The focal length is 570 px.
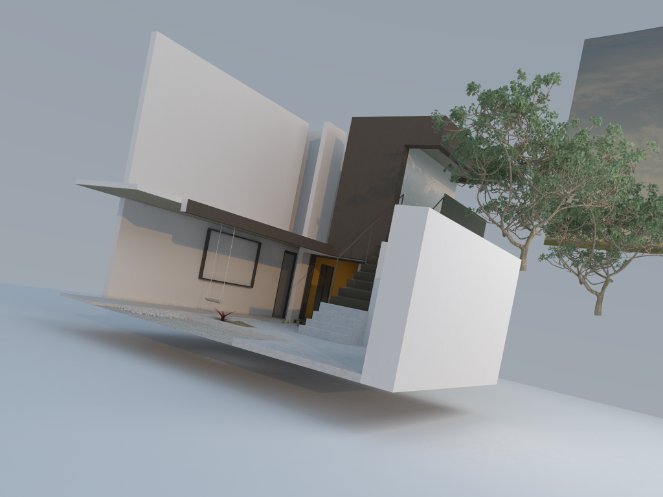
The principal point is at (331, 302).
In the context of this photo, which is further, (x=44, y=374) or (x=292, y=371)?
(x=292, y=371)

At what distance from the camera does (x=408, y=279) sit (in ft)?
23.6

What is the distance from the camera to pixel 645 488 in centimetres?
742

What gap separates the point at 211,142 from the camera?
1390 cm

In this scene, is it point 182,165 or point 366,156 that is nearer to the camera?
point 182,165

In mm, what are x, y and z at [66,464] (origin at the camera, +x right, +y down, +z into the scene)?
(-2067, 1267, 4457)

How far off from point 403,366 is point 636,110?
67.6 feet

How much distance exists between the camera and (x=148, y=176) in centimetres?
1261

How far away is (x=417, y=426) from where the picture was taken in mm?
8564

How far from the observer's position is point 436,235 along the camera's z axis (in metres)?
7.43

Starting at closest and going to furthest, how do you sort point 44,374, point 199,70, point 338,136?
point 44,374, point 199,70, point 338,136

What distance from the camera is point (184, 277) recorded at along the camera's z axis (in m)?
13.9

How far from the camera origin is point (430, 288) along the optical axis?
24.7 feet

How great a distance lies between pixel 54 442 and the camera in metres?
4.90

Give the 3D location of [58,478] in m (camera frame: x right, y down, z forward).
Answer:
(-1.99, 1.29, 4.17)

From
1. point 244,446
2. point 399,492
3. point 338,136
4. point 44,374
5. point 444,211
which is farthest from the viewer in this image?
point 338,136

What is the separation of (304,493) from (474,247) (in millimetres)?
5053

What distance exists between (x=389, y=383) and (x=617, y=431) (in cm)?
742

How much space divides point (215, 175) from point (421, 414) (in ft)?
26.5

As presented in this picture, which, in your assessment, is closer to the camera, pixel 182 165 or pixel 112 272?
pixel 112 272

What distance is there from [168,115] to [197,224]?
8.53ft

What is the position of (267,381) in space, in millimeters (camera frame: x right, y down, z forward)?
(-1118, 1371, 9921)

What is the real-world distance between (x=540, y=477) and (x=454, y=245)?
3209 millimetres
